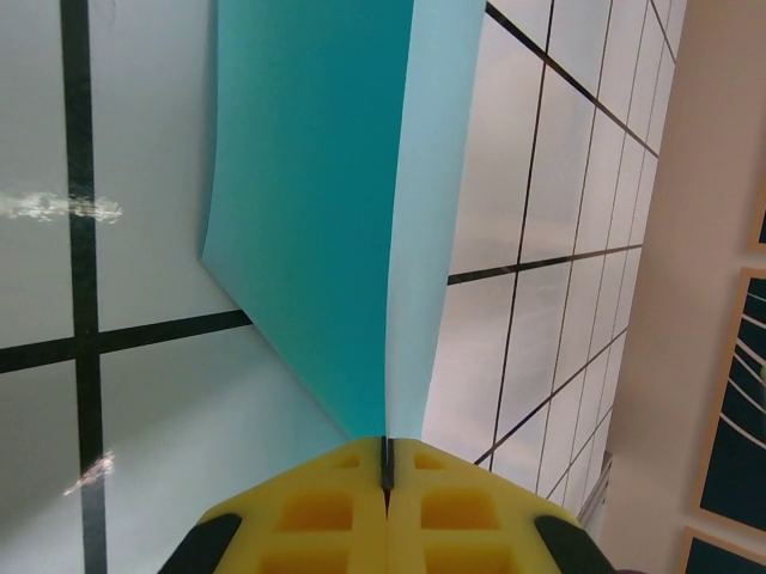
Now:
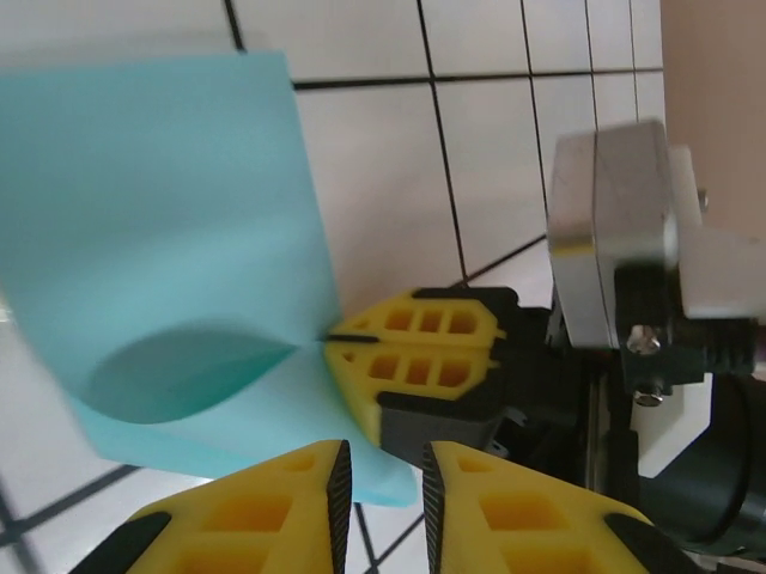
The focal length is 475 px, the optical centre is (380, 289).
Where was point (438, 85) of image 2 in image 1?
[547, 66]
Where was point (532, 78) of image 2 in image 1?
[596, 106]
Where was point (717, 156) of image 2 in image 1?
[680, 248]
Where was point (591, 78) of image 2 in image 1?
[624, 133]
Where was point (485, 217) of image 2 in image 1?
[543, 213]
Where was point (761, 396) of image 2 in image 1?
out of view
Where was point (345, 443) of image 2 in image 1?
on the gripper
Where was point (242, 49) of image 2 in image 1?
out of view
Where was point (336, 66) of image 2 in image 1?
out of view
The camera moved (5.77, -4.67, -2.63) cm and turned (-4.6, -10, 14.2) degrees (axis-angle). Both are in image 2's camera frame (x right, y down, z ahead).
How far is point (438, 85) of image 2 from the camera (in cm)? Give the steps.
In image 1: (547, 66)
Lens distortion: small
Corrected for the turn = (547, 66) rotated by (4.6, 10, -14.2) degrees = (582, -51)
Disparity in x = 582 − 438 = 144 px
Pixels from centre = 582 − 380 = 202 px
Depth = (focal length × move right − pixels from centre × move ahead) / disparity = (475 × 5.77 − 202 × (-2.63)) / 144 = (2740.75 − (-531.26)) / 144 = 3272.01 / 144 = 22.7 cm
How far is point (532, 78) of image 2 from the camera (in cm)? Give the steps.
In image 1: (596, 106)
Lens distortion: small
Corrected for the turn = (596, 106) rotated by (4.6, 10, -14.2) degrees = (650, -25)
Disparity in x = 650 − 532 = 118 px
Pixels from centre = 650 − 380 = 270 px
Depth = (focal length × move right − pixels from centre × move ahead) / disparity = (475 × 5.77 − 270 × (-2.63)) / 118 = (2740.75 − (-710.1)) / 118 = 3450.85 / 118 = 29.2 cm
